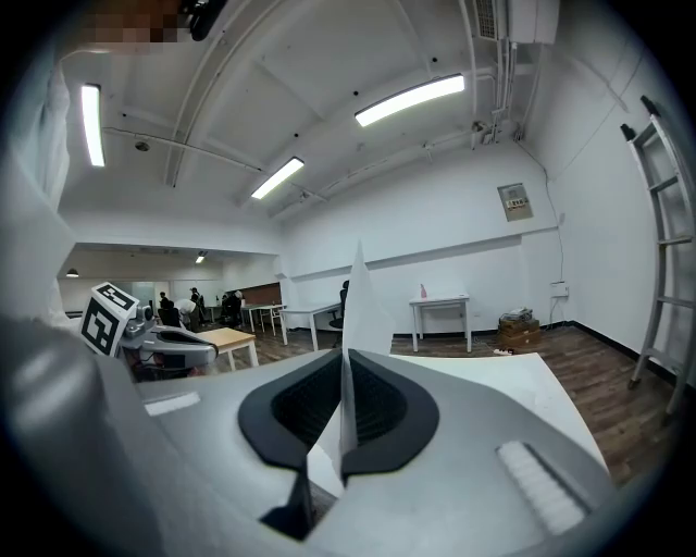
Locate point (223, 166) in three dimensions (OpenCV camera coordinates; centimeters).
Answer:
(-204.2, -173.6, 204.9)

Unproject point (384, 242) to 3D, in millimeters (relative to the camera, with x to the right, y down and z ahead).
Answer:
(599, -489, 2597)

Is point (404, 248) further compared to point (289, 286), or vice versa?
point (289, 286)

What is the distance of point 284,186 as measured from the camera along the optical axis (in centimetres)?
285.6

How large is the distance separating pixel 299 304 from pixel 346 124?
3.597 metres

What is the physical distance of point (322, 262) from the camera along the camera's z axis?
10.942 feet

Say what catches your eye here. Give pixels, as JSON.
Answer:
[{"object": "tissue", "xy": [360, 300]}]

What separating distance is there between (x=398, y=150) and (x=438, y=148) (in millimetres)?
628

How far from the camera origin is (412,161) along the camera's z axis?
224.9cm

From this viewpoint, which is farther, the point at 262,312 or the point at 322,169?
the point at 262,312

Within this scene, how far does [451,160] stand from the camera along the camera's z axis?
1.926 metres

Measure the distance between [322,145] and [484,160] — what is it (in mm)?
2359

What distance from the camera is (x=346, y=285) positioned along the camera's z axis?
9.993 ft

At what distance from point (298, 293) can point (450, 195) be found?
3.603 meters

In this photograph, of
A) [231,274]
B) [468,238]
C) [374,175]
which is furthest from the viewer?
[231,274]

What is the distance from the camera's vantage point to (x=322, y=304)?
320.1 centimetres

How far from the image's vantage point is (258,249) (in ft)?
11.022

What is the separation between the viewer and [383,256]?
2620 millimetres
